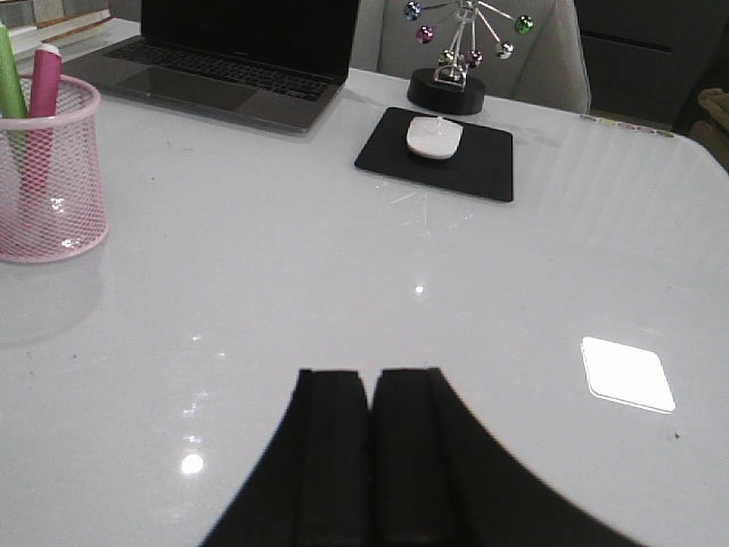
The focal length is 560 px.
- What's the z-distance of point column 547, row 513 from the camera? No need to be exact.
- 7 centimetres.
- depth from camera for point column 344, row 457
No need to be exact.
- 9 centimetres.
- Find the distance between point column 703, row 364 and the camera. No need to be exact.
- 39 centimetres.
